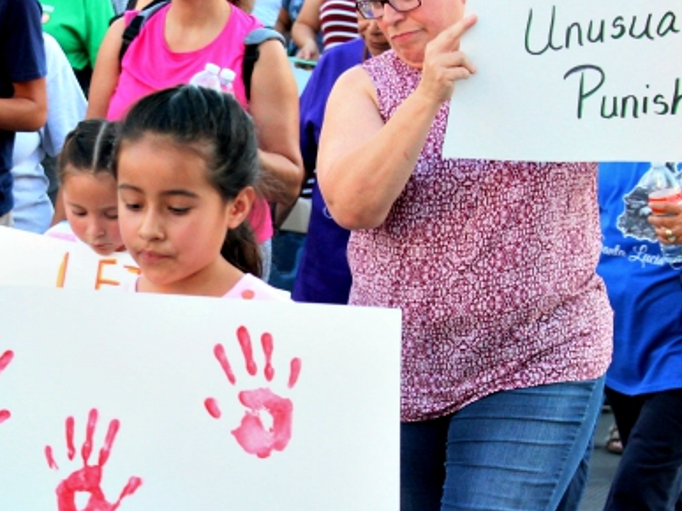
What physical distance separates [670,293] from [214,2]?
1.45m

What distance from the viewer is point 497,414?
11.9ft

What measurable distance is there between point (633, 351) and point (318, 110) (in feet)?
3.58

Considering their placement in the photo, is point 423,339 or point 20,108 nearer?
point 423,339

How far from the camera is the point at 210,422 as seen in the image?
293cm

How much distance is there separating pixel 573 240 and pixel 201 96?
84 cm

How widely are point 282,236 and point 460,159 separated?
3015mm

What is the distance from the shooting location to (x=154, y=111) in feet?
10.5

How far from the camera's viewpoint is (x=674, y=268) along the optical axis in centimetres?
465

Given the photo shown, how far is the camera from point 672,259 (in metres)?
4.66

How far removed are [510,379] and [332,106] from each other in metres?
0.65

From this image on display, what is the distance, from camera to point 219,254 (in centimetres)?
338

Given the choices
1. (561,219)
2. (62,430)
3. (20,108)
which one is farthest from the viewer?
(20,108)

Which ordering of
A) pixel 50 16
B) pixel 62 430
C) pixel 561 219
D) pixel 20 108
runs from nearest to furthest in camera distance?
pixel 62 430
pixel 561 219
pixel 20 108
pixel 50 16

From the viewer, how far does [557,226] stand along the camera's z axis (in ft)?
12.0

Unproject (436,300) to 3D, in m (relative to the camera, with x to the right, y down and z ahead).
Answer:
(0.18, 0.09, 3.64)

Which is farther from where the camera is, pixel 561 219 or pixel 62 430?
pixel 561 219

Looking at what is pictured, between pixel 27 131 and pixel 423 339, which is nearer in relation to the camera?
pixel 423 339

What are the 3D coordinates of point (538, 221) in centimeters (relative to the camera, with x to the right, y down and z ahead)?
(38, -7, 364)

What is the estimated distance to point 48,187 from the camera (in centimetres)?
612

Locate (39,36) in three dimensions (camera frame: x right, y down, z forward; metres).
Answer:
(-0.86, -0.63, 5.25)

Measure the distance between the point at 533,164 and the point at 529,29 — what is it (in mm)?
288

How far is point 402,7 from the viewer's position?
11.7 feet
